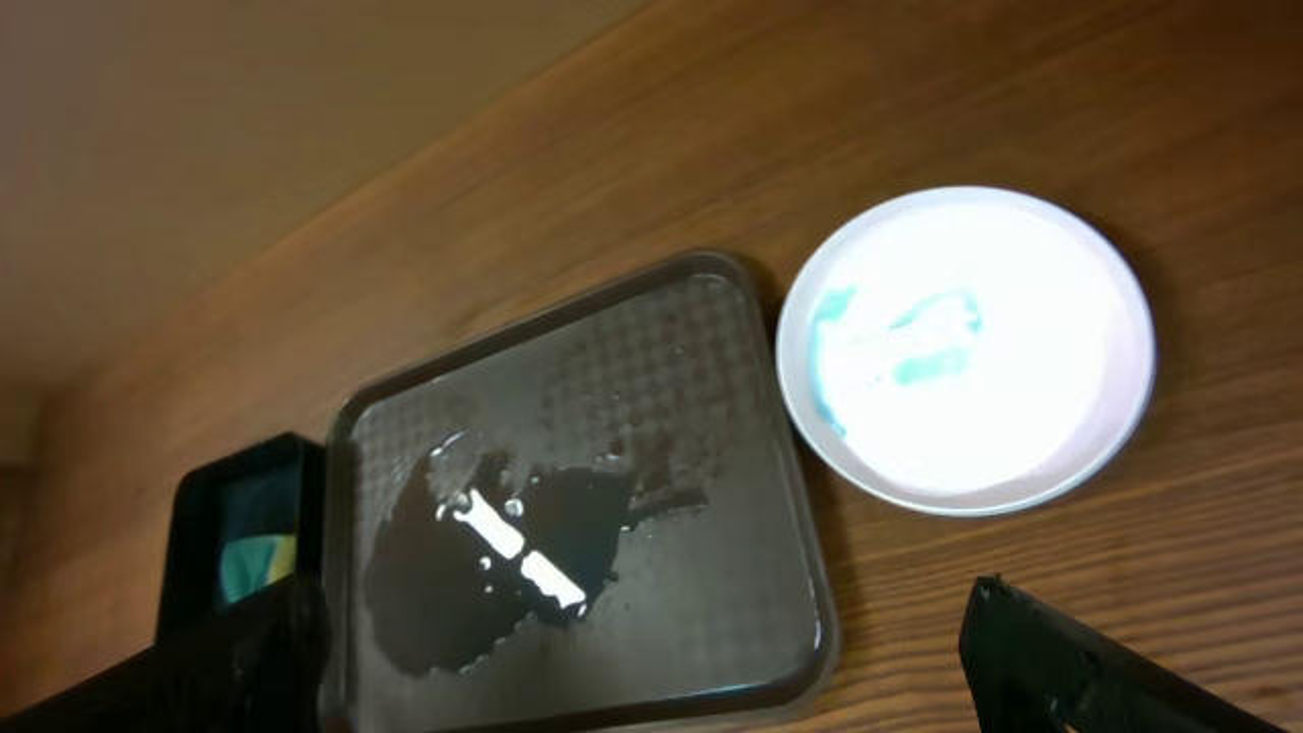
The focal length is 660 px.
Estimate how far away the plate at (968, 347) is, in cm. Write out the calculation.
Real size ≈ 19.0 cm
Opposite edges: (966, 188), (966, 516)
Apparent size = 516 − 188 = 328 px
Distance from the camera = focal length × real size ÷ apparent size = 660 × 19.0 ÷ 328 = 38.2 cm
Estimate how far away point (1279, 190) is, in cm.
33.4
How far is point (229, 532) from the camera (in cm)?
63.2
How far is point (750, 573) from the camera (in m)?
0.394
